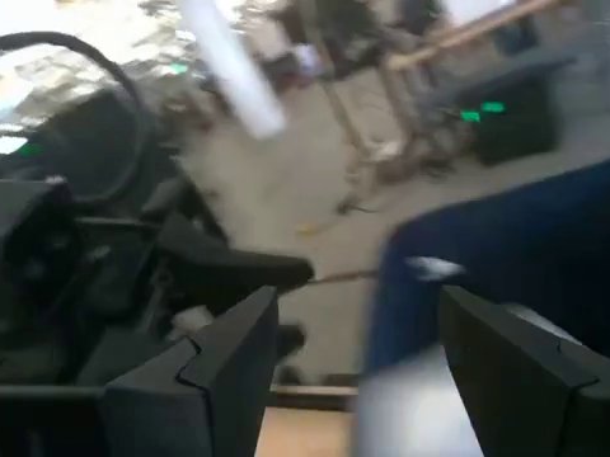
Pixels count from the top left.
Tell me the distance between the camera and pixel [350, 119]. Round it.
=> Approximately 350 centimetres.
Am I right that pixel [606, 149] is closer to the camera than pixel [421, 60], or not? Write 1 for yes and 0 for no.
=> 1
How far off is pixel [214, 368] from whoever took this picture? Round it.
=> Approximately 6 centimetres.
From this vantage point, how far off is pixel [356, 46]? Round it.
=> Approximately 299 centimetres.
Estimate how far from the lens pixel [564, 146] is. Round it.
=> Approximately 249 centimetres.
Give the 3D distance separating pixel [564, 146] and pixel [214, 368]. Round it.
=> Approximately 297 centimetres.
How far away does pixel [162, 42] sit from the point where this was shot? Round it.
=> Approximately 420 centimetres.
